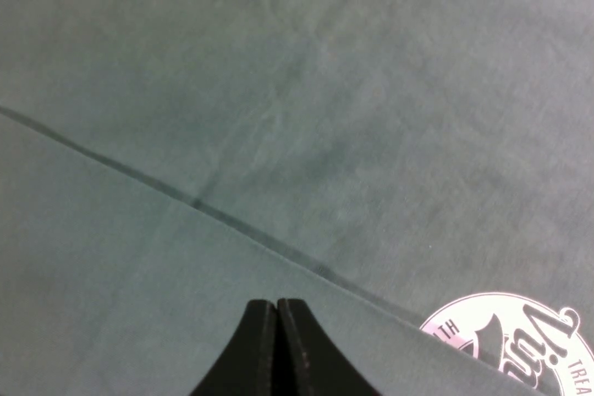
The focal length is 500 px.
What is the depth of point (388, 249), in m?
0.217
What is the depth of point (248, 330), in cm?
9.8
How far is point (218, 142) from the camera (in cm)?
22.6
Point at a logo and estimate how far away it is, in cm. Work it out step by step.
Pixel: (521, 336)
Edge pixels: (504, 373), (539, 303)
Apparent size = sqrt((539 - 504)**2 + (373 - 303)**2) = 78 px
Actual size ~ 3.3 cm
Depth = focal length * actual size / apparent size = 500 * 3.3 / 78 = 21.2 cm
